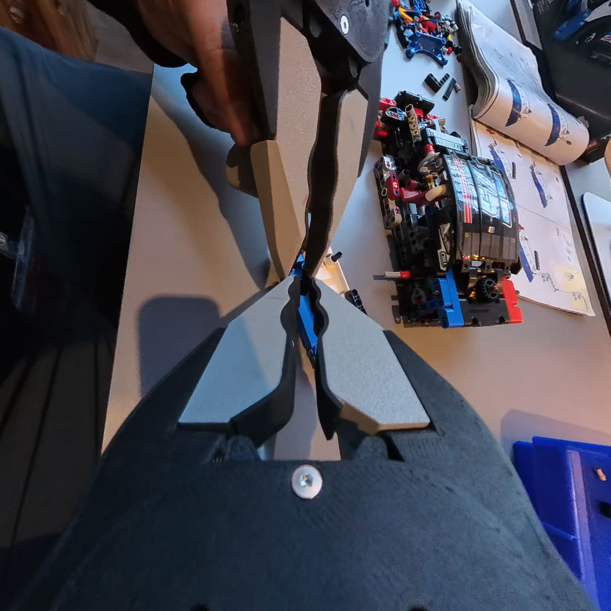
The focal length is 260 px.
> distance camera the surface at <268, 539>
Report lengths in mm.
43 mm
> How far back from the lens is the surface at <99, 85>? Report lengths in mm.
298 mm
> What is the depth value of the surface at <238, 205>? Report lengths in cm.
20.1 cm
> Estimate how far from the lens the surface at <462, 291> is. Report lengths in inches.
8.0 in
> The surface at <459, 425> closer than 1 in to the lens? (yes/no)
no
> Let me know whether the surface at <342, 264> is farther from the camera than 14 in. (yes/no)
no
